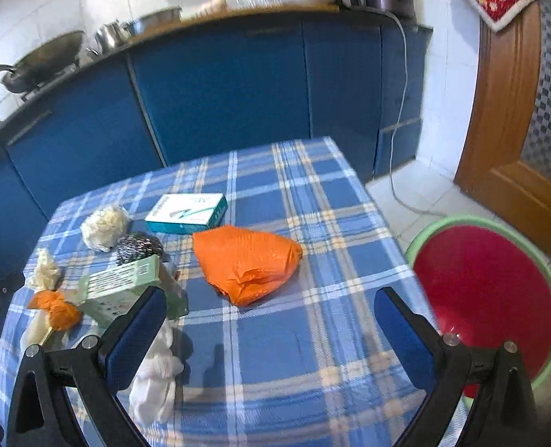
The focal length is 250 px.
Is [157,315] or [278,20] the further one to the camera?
[278,20]

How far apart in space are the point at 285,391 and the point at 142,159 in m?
0.585

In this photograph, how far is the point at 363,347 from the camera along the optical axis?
152 millimetres

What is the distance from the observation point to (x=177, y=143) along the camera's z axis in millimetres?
557

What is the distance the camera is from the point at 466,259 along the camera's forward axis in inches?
10.94

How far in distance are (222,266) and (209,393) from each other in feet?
0.325

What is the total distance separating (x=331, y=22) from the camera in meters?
0.540

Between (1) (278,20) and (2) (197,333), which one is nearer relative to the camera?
(2) (197,333)

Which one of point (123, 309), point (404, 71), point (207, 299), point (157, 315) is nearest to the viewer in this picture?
point (157, 315)

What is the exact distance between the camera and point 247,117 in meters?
0.617

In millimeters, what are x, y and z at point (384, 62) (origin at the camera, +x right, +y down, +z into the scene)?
(426, -621, 730)

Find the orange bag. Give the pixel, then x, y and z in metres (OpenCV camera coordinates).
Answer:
[246,261], at (-0.022, 0.029, 0.185)

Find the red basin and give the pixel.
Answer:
(487,284)

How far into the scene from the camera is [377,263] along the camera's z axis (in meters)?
0.200

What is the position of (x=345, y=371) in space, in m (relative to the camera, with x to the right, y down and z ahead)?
(0.048, 0.102, 0.142)

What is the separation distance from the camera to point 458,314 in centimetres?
34.5

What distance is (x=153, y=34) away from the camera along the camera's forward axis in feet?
1.176

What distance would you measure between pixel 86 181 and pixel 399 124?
123.4 centimetres

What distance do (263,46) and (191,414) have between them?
2.309 feet
